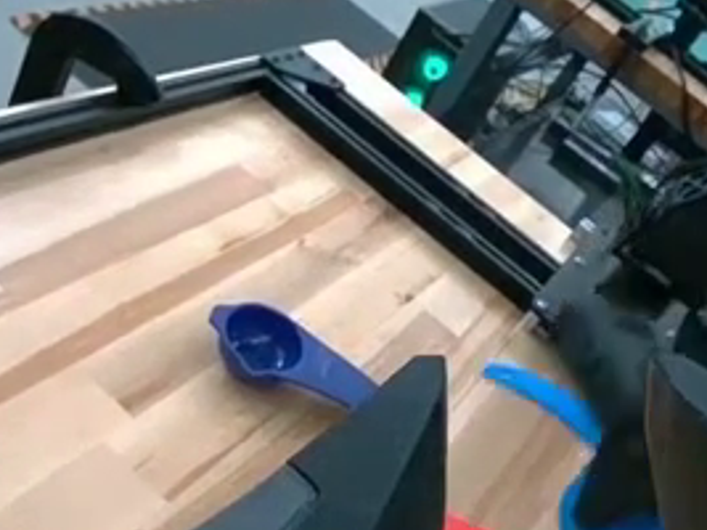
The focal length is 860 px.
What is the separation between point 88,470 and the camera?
43.6cm

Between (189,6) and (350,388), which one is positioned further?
(189,6)

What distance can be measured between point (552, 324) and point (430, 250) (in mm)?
119

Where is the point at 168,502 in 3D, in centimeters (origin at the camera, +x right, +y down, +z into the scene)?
(-8.9, 11.6, 44.1)

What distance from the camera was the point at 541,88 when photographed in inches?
107.62

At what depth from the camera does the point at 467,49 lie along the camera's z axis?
199.4 cm

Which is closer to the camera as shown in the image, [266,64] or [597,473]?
[597,473]

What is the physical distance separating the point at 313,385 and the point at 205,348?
68 mm

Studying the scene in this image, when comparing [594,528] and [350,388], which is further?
[350,388]

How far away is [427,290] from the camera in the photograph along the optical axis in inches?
26.52

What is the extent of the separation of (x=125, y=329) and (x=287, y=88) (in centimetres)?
32.8

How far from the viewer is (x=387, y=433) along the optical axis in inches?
3.19

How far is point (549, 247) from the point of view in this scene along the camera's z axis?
78.6 centimetres

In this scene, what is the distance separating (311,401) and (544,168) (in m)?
2.32

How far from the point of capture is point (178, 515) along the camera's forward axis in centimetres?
43.7

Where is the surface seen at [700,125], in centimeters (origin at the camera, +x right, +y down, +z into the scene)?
(65.2, -26.2, 153.5)

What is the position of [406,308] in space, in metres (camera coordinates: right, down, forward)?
(0.041, 0.032, 0.644)

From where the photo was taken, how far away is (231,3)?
2917mm

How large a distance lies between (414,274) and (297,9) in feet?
8.63

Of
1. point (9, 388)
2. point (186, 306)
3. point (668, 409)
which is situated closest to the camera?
point (668, 409)

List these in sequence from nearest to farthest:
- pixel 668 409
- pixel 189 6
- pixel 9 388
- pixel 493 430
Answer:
1. pixel 668 409
2. pixel 9 388
3. pixel 493 430
4. pixel 189 6

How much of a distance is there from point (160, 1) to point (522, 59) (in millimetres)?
1161

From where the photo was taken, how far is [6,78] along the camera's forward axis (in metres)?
2.09
